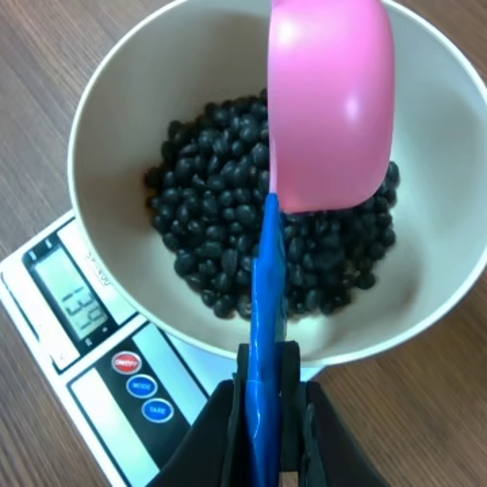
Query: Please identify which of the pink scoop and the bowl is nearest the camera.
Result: the pink scoop
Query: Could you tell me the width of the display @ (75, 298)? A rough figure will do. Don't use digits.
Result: eighteen millimetres
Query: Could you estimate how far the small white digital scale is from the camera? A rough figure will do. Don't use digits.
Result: two hundred eighteen millimetres
